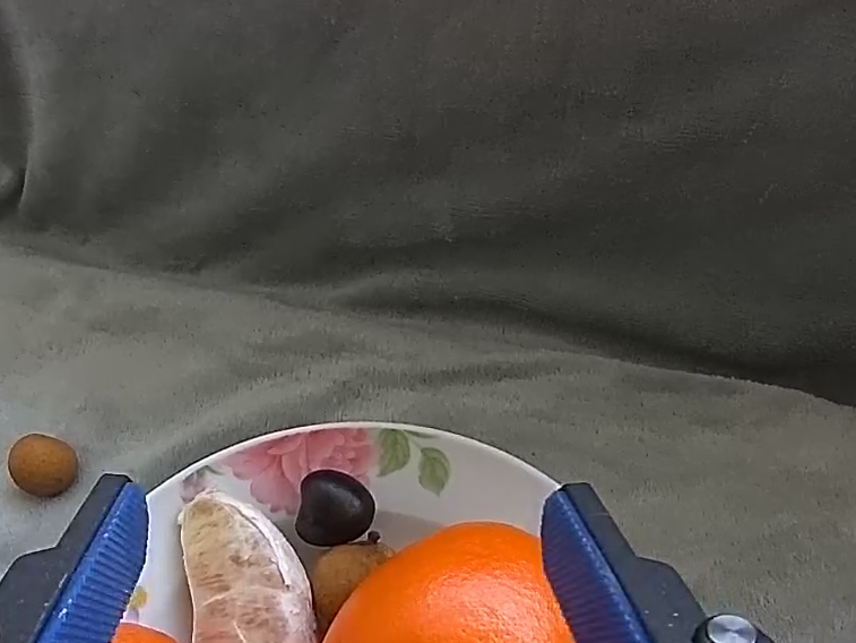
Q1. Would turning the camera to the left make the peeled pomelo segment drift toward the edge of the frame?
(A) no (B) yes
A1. (A)

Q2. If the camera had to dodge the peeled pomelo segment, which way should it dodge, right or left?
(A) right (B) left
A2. (A)

